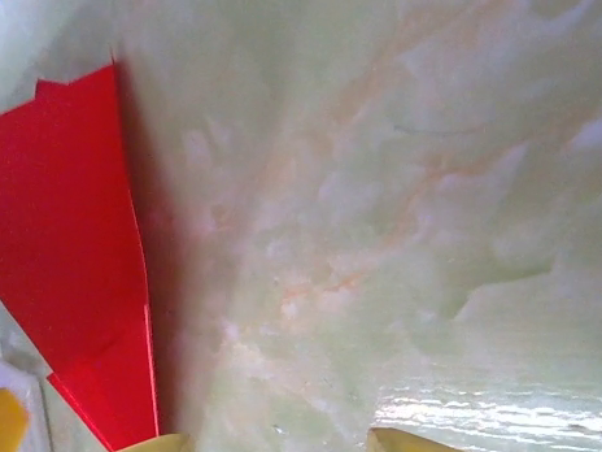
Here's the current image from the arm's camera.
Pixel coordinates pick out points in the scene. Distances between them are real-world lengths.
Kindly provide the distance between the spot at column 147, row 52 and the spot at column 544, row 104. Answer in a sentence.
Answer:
My estimate is 139 millimeters.
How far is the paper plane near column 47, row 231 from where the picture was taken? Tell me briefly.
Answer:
185 millimeters, roughly.
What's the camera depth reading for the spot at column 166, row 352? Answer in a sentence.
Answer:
It's roughly 212 millimeters from the lens.
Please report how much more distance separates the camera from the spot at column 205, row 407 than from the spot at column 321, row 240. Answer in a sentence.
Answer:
That's about 49 millimeters.
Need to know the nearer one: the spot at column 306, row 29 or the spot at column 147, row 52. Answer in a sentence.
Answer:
It looks like the spot at column 306, row 29 is nearer.
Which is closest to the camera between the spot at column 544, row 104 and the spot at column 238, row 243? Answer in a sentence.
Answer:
That would be the spot at column 544, row 104.
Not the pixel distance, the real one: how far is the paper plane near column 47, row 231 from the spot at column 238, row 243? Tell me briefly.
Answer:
Looks like 75 millimeters.
